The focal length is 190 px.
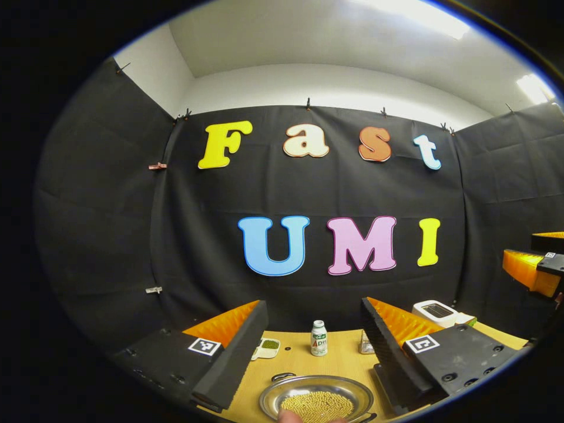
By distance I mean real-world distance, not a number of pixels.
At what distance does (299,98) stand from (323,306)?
59.00 inches

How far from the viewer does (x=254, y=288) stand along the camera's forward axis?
0.84 meters

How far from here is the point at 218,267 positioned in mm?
841

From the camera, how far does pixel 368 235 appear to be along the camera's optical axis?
32.07 inches

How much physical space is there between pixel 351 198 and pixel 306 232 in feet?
0.95

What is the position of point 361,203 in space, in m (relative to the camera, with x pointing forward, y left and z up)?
(0.856, -0.383, 0.045)

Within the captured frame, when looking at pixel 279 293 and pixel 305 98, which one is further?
pixel 305 98

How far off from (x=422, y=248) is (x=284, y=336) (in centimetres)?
86.5

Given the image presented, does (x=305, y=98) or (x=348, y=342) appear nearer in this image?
(x=348, y=342)

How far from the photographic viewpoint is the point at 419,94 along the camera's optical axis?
3.534ft

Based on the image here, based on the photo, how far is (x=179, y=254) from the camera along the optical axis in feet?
2.81

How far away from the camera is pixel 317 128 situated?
96.5cm

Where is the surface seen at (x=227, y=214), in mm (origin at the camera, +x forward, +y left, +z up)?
(907, 271, -17)

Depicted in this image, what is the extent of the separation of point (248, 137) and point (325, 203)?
598mm

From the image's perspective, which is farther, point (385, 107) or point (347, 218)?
point (385, 107)

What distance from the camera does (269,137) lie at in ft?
3.16

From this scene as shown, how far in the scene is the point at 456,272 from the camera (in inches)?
27.92
